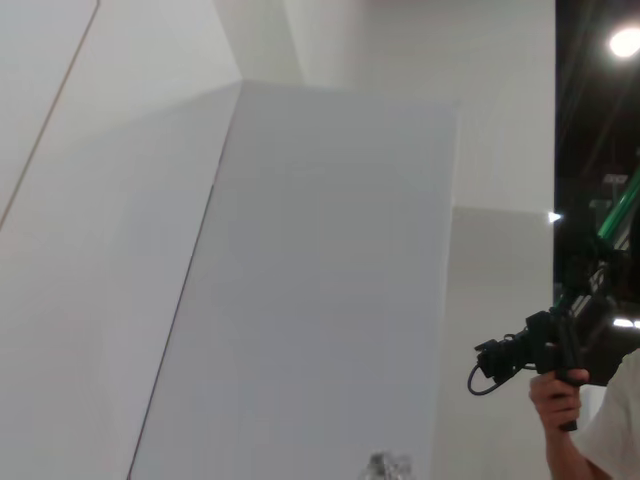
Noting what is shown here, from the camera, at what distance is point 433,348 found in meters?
0.813

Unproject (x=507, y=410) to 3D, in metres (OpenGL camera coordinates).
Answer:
(0.537, -0.466, -1.701)

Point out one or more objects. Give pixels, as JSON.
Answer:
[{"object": "glasses", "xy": [385, 464]}]

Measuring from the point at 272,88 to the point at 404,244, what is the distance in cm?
37.3

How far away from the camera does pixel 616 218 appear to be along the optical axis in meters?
3.910

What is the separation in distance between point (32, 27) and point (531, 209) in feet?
5.740

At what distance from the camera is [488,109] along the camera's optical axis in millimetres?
2218

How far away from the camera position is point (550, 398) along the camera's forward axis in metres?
0.966

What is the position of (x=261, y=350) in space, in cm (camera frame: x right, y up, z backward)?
(-7.0, -14.6, -82.3)

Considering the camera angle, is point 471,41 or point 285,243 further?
point 471,41

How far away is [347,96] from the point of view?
1.034m

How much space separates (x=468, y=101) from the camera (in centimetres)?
224.3

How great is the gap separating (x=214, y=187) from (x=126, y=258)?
264 millimetres

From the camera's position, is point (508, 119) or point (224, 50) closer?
point (224, 50)

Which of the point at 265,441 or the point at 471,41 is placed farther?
the point at 471,41

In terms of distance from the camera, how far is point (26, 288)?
557mm

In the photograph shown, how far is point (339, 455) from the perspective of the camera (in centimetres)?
75.5

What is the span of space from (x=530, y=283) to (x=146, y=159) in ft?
4.740
